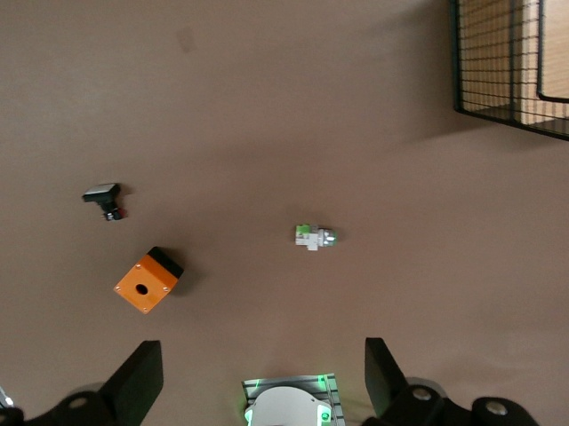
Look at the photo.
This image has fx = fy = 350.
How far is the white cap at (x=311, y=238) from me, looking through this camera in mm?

544 mm, roughly.

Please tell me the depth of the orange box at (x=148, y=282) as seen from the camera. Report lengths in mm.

Its depth is about 572 mm.

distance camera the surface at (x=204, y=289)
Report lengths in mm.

Depth: 642 mm.

